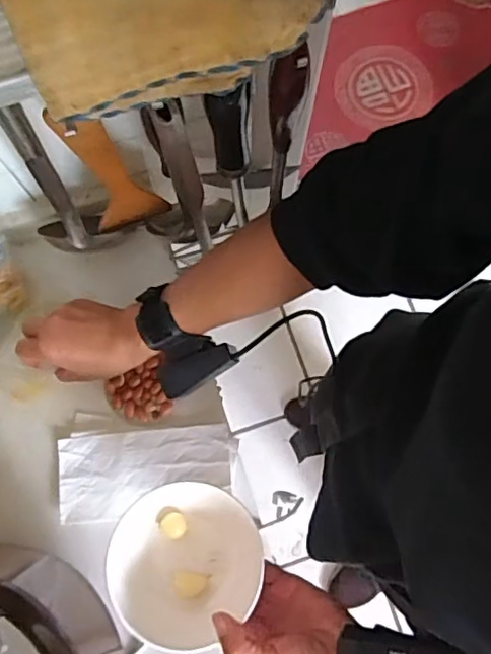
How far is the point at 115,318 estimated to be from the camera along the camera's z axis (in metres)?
0.532

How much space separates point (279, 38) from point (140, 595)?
1.342 feet

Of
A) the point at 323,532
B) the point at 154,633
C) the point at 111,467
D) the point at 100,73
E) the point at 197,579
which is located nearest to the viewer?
the point at 100,73

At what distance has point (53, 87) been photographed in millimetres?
228

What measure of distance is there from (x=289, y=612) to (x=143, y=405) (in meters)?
0.242

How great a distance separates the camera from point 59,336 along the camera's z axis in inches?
20.20

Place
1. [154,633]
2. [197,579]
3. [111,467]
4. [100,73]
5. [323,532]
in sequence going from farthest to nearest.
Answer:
1. [111,467]
2. [323,532]
3. [197,579]
4. [154,633]
5. [100,73]

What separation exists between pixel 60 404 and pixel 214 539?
0.229 metres

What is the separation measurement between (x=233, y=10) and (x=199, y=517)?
0.396m

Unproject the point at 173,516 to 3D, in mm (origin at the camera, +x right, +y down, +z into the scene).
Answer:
(-59, 153, 492)

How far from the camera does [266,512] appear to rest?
4.681 feet

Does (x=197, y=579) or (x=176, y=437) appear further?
(x=176, y=437)

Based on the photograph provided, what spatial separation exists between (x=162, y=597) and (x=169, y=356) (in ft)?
0.622

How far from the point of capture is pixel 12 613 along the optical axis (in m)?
0.404

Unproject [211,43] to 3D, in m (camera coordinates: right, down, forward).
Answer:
(-0.014, -0.118, 0.235)

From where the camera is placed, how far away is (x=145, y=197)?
1.669 ft

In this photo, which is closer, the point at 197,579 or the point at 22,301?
the point at 197,579

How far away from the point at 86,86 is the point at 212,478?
17.33 inches

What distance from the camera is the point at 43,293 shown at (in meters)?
0.647

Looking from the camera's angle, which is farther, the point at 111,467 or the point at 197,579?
the point at 111,467

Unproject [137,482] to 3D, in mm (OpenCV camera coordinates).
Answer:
(-110, 154, 602)

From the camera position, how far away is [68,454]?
60.9cm

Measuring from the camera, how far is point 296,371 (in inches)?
55.94
